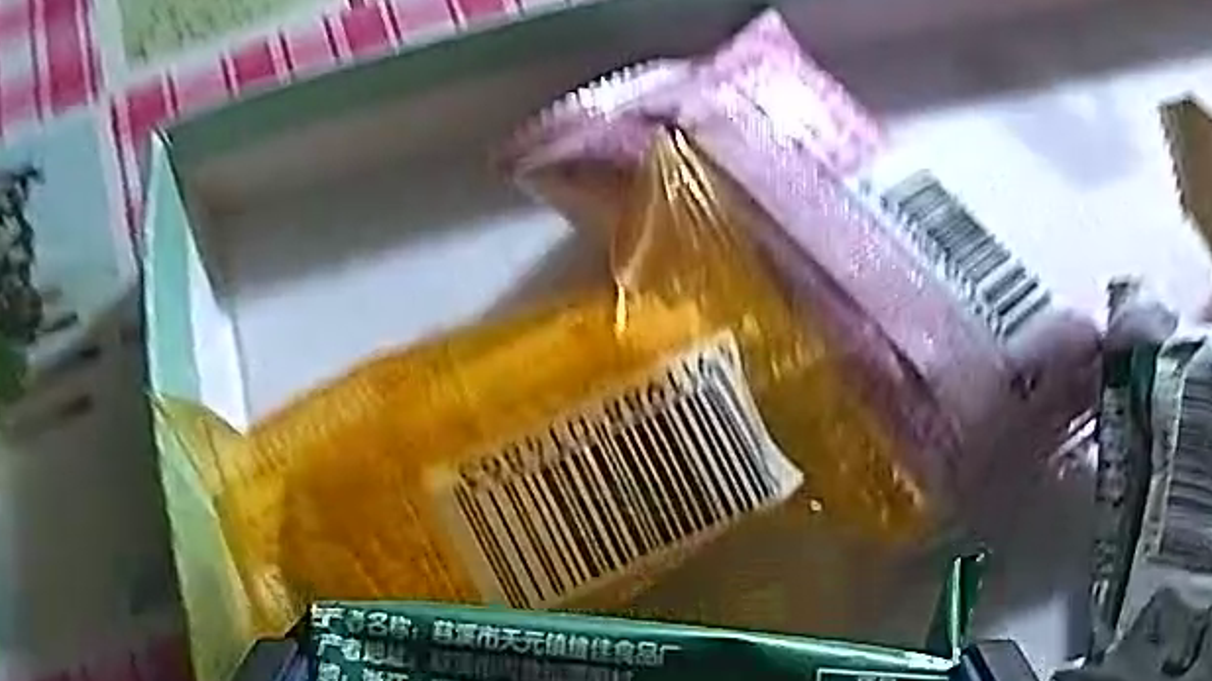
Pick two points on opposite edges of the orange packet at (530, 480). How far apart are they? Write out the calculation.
Real size ≈ 10.9 cm
Edge pixels: (198, 656), (813, 331)
Size in pixels = √((813 − 198)² + (656 − 331)²) = 696 px
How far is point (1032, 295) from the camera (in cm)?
19.4
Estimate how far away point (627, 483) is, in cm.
16.1
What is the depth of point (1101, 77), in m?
0.25
